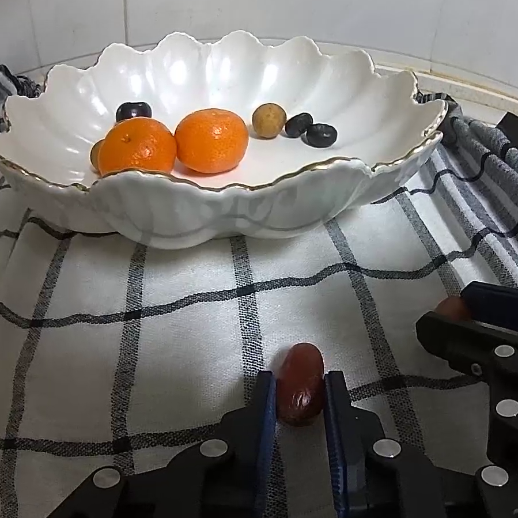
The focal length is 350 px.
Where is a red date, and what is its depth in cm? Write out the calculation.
Location: (302, 382)
Endpoints: (298, 343), (301, 426)
Size in the image = √((301 - 298)² + (426 - 343)²) = 83 px
Physical size ≈ 3.1 cm
Depth = focal length × physical size / size in the image = 350 × 3.1 / 83 = 13.1 cm
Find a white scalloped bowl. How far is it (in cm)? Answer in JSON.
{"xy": [360, 176], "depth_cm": 12.0}
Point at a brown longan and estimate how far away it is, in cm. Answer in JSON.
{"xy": [268, 120], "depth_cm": 22.7}
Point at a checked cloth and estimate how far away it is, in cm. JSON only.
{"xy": [73, 361], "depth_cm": 12.5}
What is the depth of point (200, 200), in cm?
10.6
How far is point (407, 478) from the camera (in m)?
0.066
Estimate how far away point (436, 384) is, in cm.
13.7
